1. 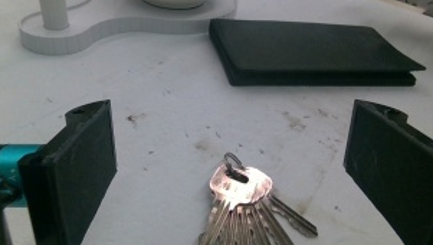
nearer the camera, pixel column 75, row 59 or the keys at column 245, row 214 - The keys at column 245, row 214.
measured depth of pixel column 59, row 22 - 251 mm.
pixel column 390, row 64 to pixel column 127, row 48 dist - 241 mm.
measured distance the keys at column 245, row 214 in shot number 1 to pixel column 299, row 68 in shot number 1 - 141 mm.
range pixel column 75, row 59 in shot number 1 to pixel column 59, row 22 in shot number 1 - 37 mm.
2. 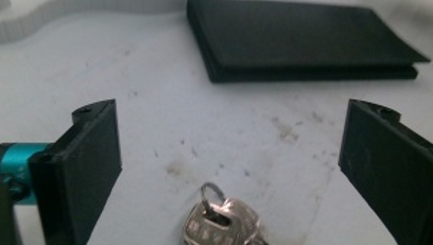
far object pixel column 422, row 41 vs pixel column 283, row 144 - Pixel column 422, row 41.
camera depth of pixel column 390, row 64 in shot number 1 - 293 mm.
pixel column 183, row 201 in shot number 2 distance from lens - 150 mm.
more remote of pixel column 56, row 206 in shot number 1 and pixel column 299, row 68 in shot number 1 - Pixel column 299, row 68 in shot number 1.
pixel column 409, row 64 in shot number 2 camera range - 255 mm.
